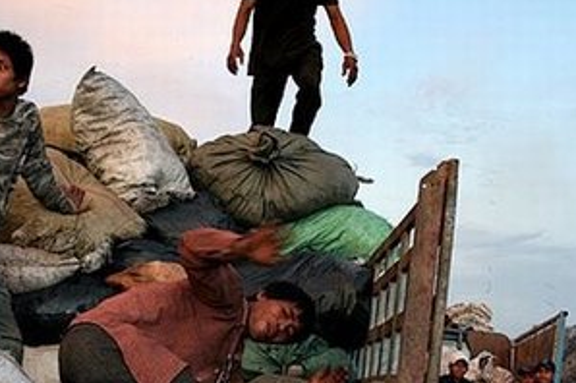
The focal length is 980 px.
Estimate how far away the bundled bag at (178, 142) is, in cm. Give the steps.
Opposite edges: (156, 117), (190, 157)
Actual size ≈ 26.0 cm
Size in the image = √((190 − 156)² + (157 − 117)²) = 52 px
Depth = focal length × actual size / size in the image = 980 × 26.0 / 52 = 490.0 cm
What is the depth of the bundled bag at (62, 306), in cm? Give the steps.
Opposite edges: (17, 324), (117, 291)
Actual size ≈ 38.7 cm
Size in the image = √((117 − 17)² + (324 − 291)²) = 105 px
Depth = focal length × actual size / size in the image = 980 × 38.7 / 105 = 361.2 cm
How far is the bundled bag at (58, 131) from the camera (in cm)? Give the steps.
Opposite edges: (60, 104), (67, 152)
Actual size ≈ 22.8 cm
Size in the image = √((67 − 60)² + (152 − 104)²) = 49 px
Depth = focal length × actual size / size in the image = 980 × 22.8 / 49 = 456.0 cm
